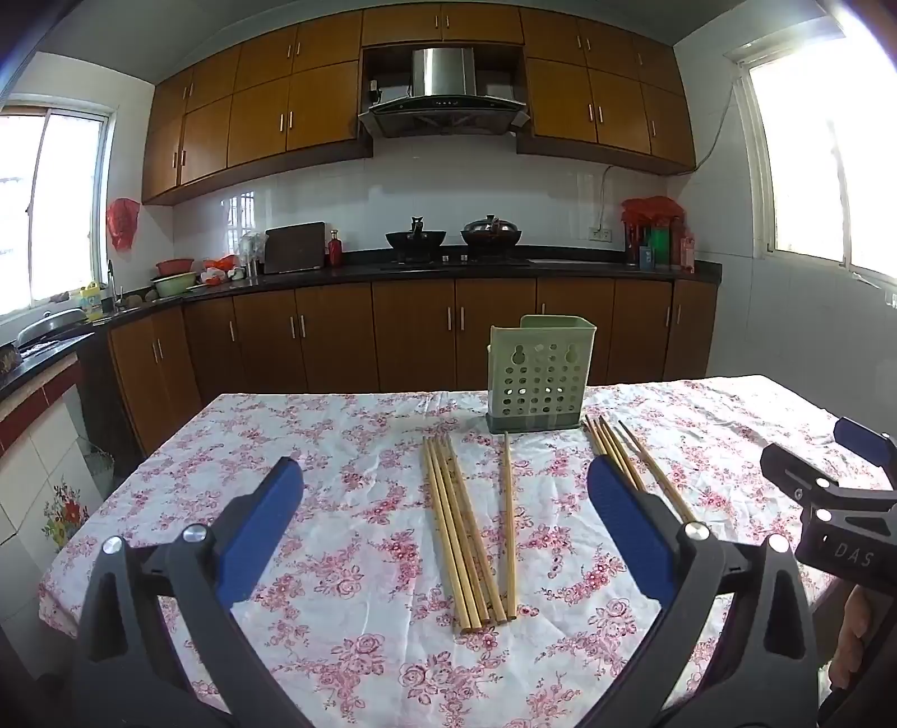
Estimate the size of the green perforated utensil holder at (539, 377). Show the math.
True size ~ 15.4 cm
Edges: (540, 430), (542, 315)
Size in the image = sqrt((542 - 540)**2 + (430 - 315)**2) = 115 px
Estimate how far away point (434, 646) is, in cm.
17.2
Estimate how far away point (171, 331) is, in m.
1.40
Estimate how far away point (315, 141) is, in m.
1.42
